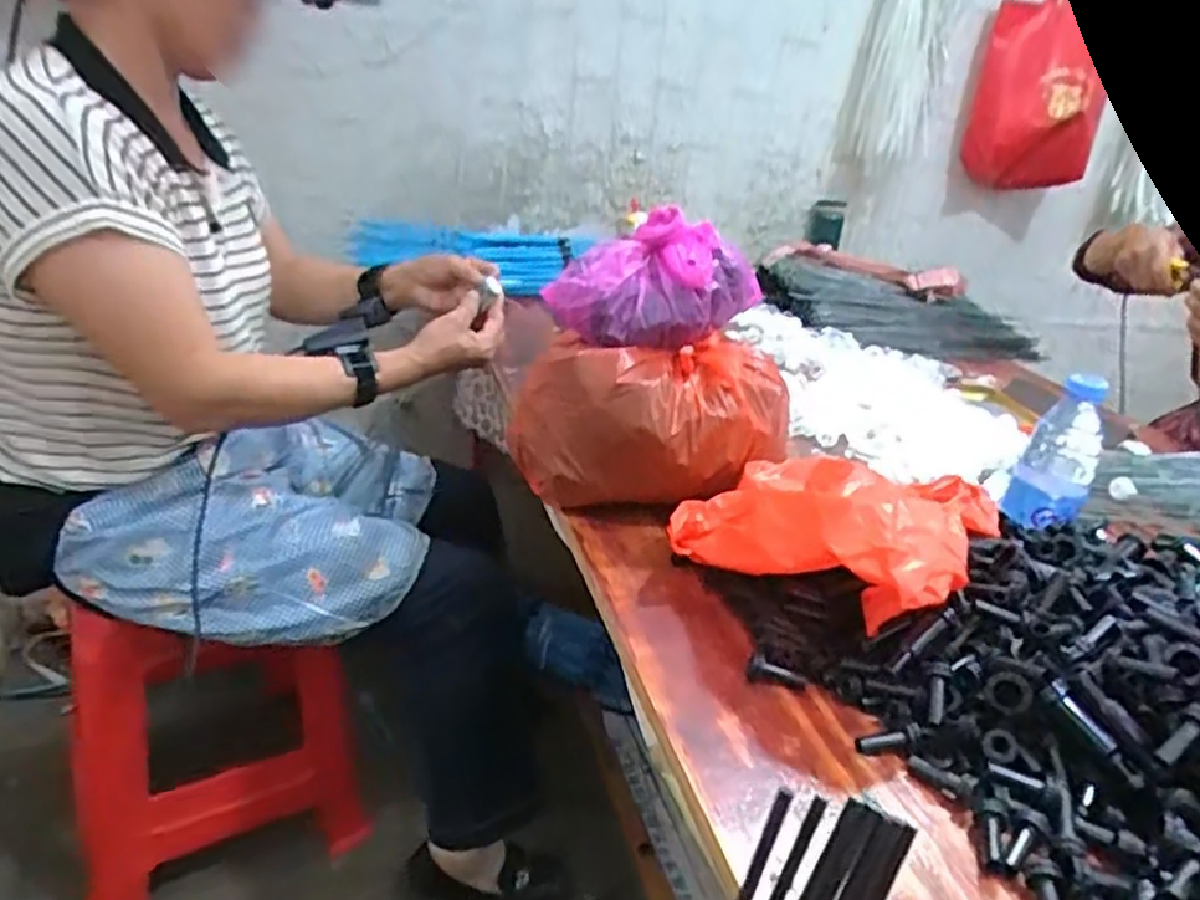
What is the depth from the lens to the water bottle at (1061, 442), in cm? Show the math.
Opposite edges: (1087, 375), (1033, 529)
Actual size across the line of sight ~ 14.5 cm
Size in pixels = sqrt((1087 - 1033)**2 + (529 - 375)**2) = 163 px
Focal length ~ 810 px
Distance from the camera = focal length * actual size / size in pixels = 810 * 14.5 / 163 = 72.1 cm
